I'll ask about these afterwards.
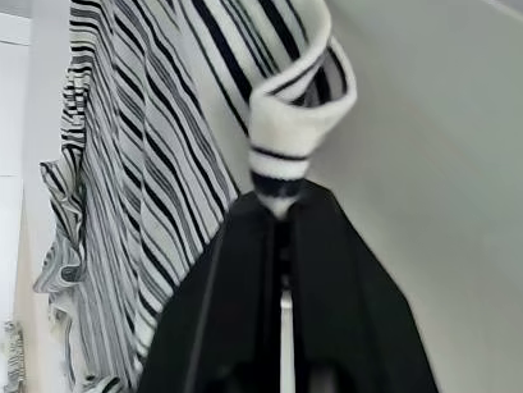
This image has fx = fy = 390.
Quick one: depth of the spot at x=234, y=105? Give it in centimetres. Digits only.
11.0
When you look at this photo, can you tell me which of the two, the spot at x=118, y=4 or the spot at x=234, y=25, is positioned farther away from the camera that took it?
spot at x=118, y=4
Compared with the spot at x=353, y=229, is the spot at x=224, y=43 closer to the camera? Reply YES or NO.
NO
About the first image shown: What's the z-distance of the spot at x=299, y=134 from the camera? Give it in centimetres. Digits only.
7.3
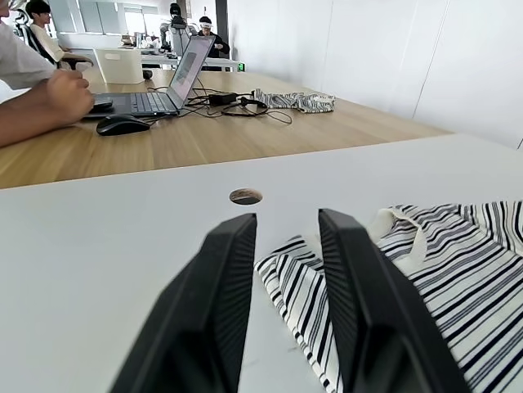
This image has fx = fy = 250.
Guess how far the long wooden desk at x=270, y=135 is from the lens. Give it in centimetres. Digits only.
63.5
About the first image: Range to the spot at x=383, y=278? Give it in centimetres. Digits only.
6.5
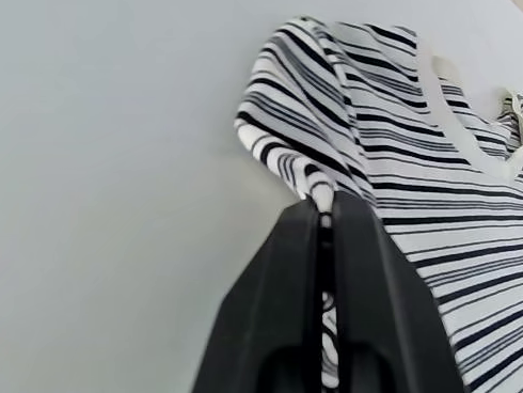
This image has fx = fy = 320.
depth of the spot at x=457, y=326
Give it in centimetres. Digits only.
14.0
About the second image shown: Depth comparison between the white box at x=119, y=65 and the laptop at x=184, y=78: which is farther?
white box
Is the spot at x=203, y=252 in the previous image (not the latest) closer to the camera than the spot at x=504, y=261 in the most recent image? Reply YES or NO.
YES
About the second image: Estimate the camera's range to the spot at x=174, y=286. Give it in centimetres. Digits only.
6.1
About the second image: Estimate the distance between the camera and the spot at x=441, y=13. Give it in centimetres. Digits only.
89.7
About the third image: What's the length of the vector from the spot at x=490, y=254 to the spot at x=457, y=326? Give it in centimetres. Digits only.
5.8
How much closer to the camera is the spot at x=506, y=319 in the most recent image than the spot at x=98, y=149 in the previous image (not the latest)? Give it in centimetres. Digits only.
31.7
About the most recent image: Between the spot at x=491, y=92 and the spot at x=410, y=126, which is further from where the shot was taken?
spot at x=491, y=92
